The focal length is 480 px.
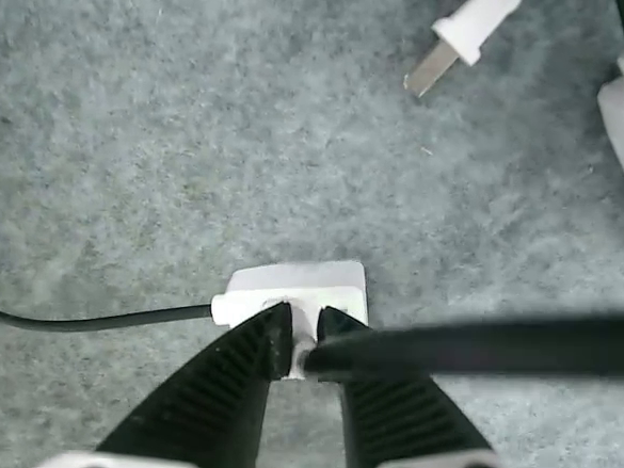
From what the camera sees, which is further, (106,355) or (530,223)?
(106,355)

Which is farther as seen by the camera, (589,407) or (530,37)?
(589,407)

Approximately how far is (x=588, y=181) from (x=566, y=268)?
3.3 cm

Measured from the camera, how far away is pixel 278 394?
8.20 inches

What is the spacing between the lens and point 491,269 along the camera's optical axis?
0.173 meters

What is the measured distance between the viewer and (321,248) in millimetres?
175

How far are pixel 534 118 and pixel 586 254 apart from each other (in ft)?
0.178

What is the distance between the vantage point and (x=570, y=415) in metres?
0.201

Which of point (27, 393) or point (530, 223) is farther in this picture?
point (27, 393)

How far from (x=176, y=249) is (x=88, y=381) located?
0.265 ft

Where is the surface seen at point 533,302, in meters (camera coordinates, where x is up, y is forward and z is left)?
(-0.026, 0.178, -0.083)

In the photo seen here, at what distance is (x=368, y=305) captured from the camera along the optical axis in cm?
18.5

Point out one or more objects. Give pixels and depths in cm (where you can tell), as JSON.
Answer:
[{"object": "loose plug", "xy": [463, 37], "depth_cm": 12.7}, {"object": "carpet", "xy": [105, 100], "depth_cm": 15.7}, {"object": "white block", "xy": [297, 284], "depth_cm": 15.2}, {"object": "thin cord", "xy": [83, 322]}, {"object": "thick black cable", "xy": [510, 344]}]

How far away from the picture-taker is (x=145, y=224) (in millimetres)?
176

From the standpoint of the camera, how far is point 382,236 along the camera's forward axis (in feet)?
0.562

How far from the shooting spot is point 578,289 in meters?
0.174

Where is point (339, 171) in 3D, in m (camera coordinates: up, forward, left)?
(0.021, 0.162, -0.009)

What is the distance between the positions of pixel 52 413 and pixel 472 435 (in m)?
0.207
